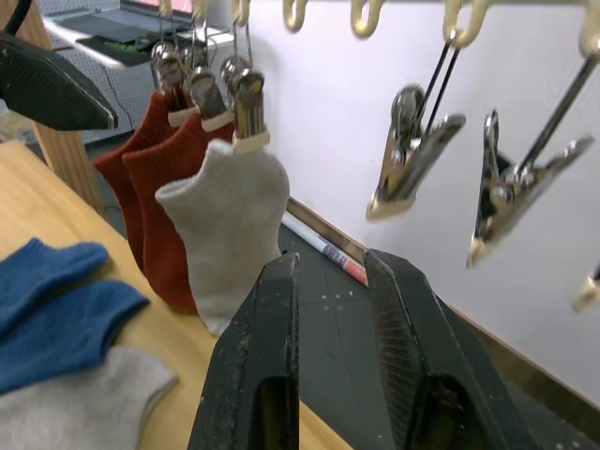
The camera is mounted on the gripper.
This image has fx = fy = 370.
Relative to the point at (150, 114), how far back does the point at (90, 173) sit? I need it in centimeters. Seen from the camera, the point at (90, 173) lies further off than the point at (150, 114) by about 27.0 centimeters.
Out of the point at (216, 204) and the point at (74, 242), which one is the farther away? Of the point at (216, 204) and the point at (74, 242), the more remote from the camera is the point at (74, 242).
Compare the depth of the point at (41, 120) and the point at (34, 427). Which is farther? Between the point at (34, 427) and the point at (41, 120), the one that lies farther from the camera is the point at (34, 427).
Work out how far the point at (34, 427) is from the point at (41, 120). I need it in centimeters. distance from the point at (34, 427) to the point at (41, 120) is roughly 22.8 centimeters
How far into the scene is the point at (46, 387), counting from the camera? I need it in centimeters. The distance from the camera to the point at (46, 387) is 26.2 centimeters.
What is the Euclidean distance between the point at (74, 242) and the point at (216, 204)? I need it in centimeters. The distance separating the point at (74, 242) and the point at (216, 204) is roughly 24.3 centimeters.
